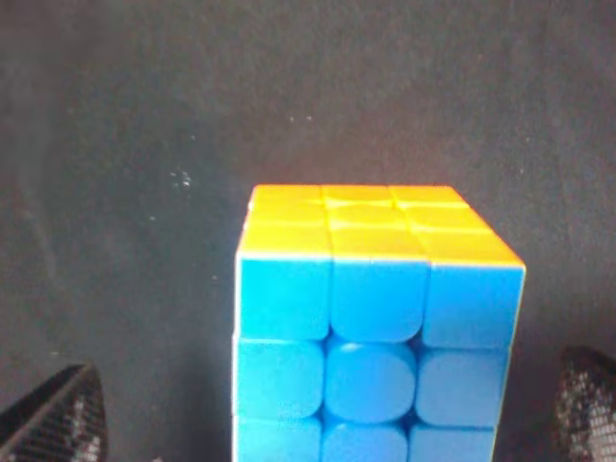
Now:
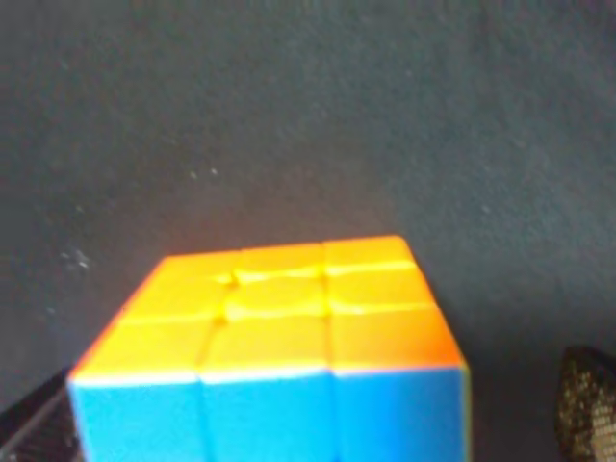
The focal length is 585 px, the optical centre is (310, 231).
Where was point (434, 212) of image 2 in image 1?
[480, 171]
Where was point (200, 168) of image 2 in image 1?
[299, 115]
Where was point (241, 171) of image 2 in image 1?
[331, 121]
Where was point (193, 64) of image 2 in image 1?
[308, 28]
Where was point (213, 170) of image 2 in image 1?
[308, 117]
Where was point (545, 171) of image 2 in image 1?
[571, 148]
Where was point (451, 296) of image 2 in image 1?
hidden
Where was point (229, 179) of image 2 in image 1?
[320, 127]
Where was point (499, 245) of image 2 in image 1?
[525, 203]
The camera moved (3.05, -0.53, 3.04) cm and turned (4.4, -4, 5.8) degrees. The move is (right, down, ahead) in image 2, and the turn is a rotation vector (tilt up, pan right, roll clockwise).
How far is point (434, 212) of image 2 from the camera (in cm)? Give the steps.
In image 1: (480, 171)
Lens distortion: small
With the camera's turn undone = (480, 171) rotated by (-4.4, 4, -5.8) degrees = (519, 196)
Disparity in x = 519 − 434 = 85 px
Pixels from centre = 519 − 310 = 209 px
Depth = (focal length × move right − pixels from centre × move ahead) ÷ disparity = (585 × 3.05 − 209 × 3.04) ÷ 85 = (1784.25 − 635.36) ÷ 85 = 1148.89 ÷ 85 = 13.5 cm
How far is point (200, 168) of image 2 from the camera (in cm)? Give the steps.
In image 1: (299, 115)
Lens distortion: small
With the camera's turn undone = (299, 115) rotated by (-4.4, 4, -5.8) degrees = (330, 161)
Disparity in x = 330 − 200 = 130 px
Pixels from centre = 330 − 310 = 20 px
Depth = (focal length × move right − pixels from centre × move ahead) ÷ disparity = (585 × 3.05 − 20 × 3.04) ÷ 130 = (1784.25 − 60.8) ÷ 130 = 1723.45 ÷ 130 = 13.3 cm
